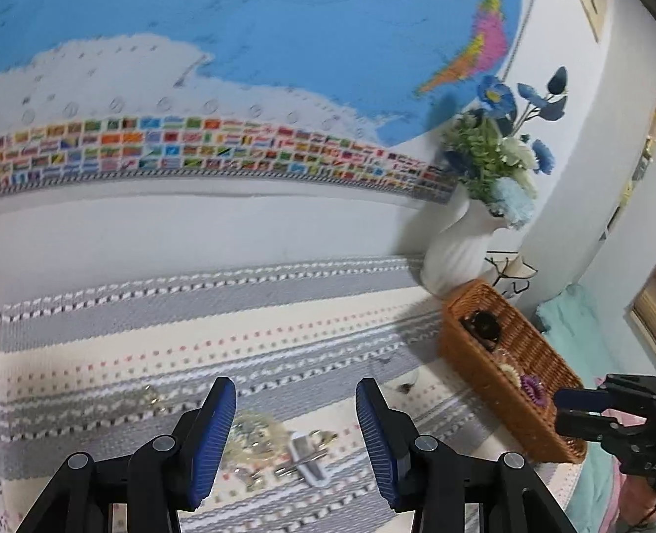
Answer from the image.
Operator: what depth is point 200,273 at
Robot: The depth is 316 millimeters.
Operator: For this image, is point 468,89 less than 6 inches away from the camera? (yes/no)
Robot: no
